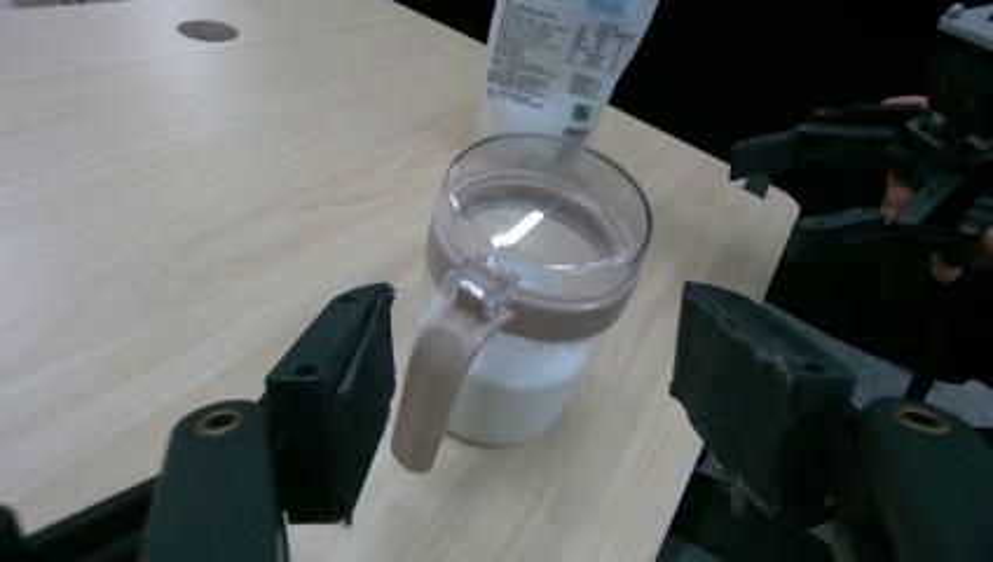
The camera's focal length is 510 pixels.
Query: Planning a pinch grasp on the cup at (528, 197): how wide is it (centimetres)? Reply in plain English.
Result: That'd be about 6.4 cm.
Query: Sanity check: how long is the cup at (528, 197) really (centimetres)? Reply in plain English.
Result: I'd say 13.4 cm.
